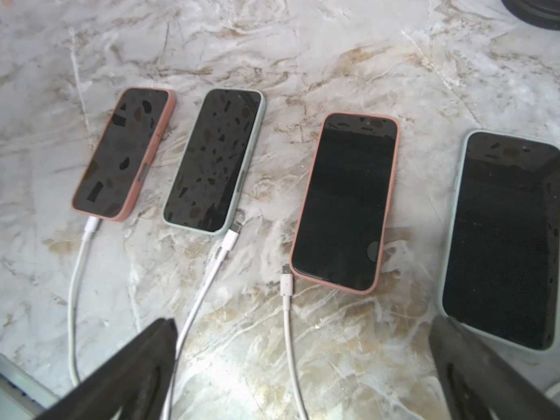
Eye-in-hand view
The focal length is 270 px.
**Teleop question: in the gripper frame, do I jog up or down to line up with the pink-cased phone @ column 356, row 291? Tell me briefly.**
It's down in the gripper's frame.

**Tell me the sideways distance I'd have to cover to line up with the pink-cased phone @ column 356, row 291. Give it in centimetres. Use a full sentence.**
Relative to the jaws, the side-to-side position of the pink-cased phone @ column 356, row 291 is 3.7 cm right.

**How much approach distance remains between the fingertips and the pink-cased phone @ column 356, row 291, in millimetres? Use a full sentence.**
Only counting the approach direction, the pink-cased phone @ column 356, row 291 is forward of the fingertip plane by 88 mm.

